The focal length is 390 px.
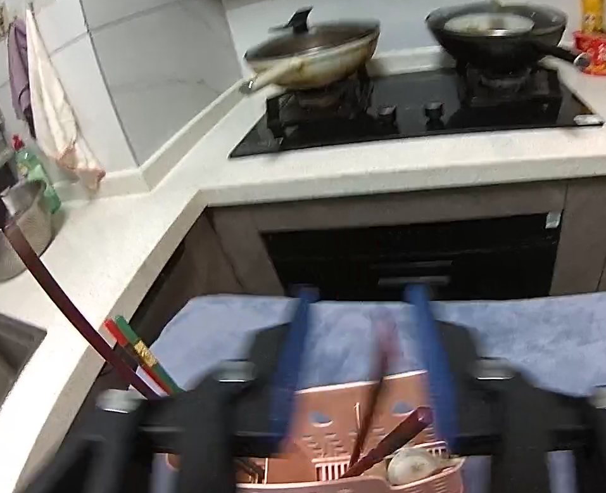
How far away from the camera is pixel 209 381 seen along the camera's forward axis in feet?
0.274

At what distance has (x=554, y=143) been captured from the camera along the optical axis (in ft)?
1.813

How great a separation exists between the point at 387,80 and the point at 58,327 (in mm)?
947

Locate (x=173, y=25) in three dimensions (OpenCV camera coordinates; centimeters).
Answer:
(-34.6, -53.6, 83.7)

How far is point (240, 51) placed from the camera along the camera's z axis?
113.7cm

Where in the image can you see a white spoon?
(410, 462)

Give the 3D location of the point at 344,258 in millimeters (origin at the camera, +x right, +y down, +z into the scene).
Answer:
(83, 25, 798)

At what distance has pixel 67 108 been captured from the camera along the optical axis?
69.6cm

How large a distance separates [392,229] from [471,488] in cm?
51.3

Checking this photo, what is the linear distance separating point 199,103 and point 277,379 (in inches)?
39.97

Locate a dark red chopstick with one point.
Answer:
(382, 376)

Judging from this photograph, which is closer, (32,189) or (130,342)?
(130,342)

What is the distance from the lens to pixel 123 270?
0.592 m

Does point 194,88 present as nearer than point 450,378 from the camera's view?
No

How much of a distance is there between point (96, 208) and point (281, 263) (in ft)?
1.469

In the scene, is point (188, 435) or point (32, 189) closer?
point (188, 435)

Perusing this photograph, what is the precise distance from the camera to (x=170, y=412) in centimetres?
7.7

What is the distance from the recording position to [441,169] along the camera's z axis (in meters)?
0.594

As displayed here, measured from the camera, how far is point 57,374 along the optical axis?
442 mm
